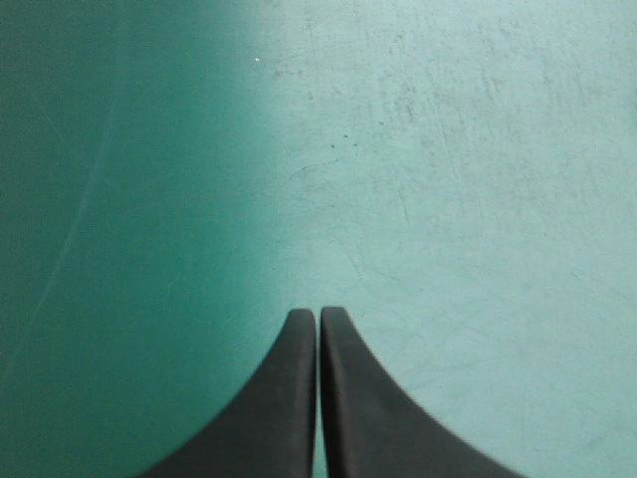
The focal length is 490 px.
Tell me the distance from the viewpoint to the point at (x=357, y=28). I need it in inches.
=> Looks like 16.1 in.
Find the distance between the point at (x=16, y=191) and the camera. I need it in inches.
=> 13.0 in.
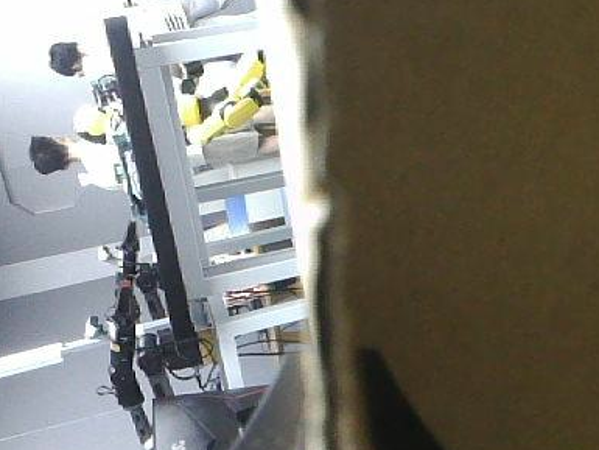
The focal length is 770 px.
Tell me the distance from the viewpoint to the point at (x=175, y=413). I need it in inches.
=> Looks like 65.2 in.
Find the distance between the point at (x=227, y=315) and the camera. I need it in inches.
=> 73.8 in.
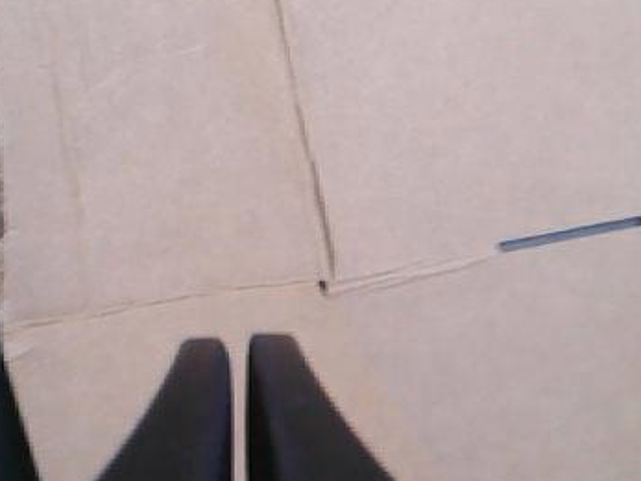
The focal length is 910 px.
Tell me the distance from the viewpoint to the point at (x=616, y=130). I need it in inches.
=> Looks like 12.6 in.
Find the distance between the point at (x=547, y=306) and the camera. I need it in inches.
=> 11.8 in.
